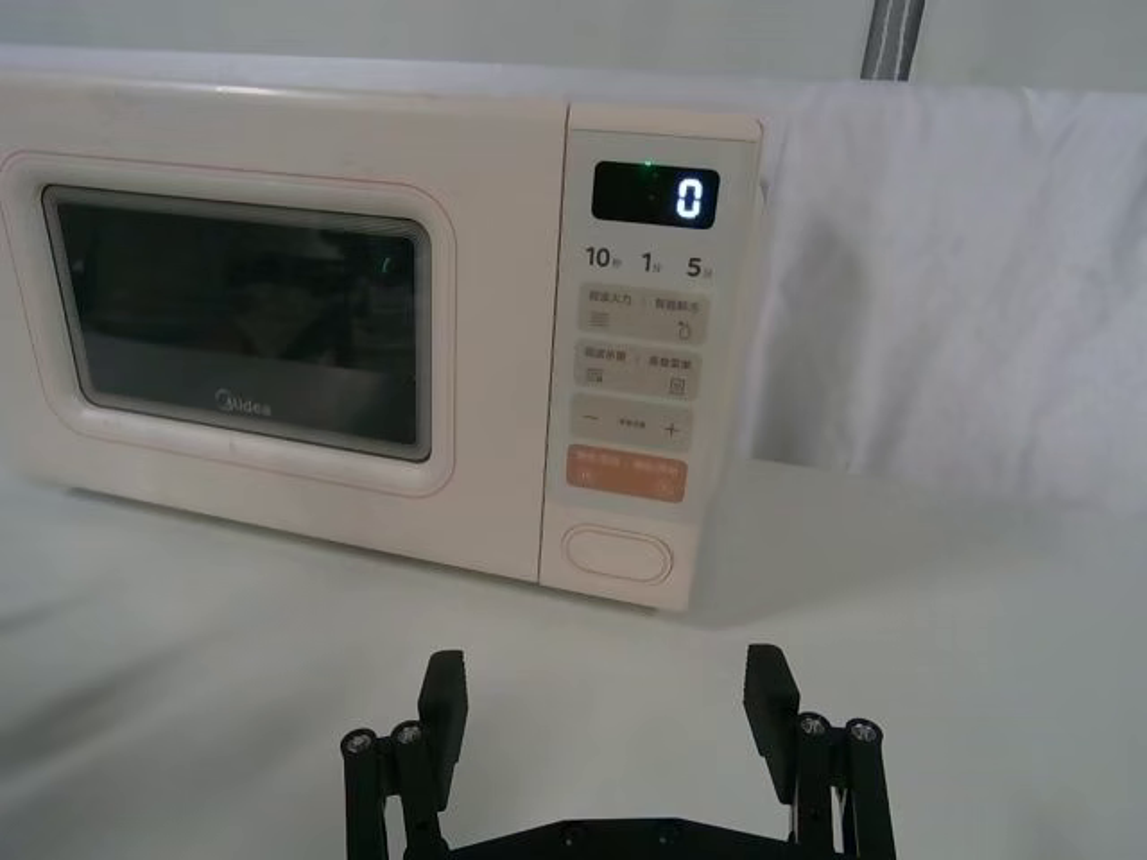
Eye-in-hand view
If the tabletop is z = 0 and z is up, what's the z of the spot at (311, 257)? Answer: about 0.173 m
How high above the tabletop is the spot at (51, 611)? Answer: about 0.000 m
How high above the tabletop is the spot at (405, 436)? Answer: about 0.084 m
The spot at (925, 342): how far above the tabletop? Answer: about 0.094 m
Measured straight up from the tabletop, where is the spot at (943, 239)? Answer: about 0.181 m
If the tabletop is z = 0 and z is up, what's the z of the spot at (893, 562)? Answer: about 0.000 m
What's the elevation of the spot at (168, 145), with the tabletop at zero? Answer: about 0.219 m
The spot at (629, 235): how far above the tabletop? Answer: about 0.201 m
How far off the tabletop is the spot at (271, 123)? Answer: about 0.233 m
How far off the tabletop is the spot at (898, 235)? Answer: about 0.180 m
